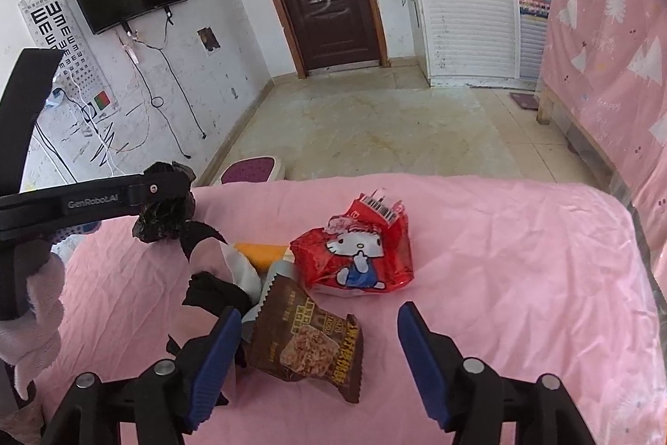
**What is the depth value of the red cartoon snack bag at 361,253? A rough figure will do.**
15 cm or so.

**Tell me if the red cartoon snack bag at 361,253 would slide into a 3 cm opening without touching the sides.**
No.

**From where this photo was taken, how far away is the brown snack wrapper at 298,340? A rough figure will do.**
12 cm from the camera.

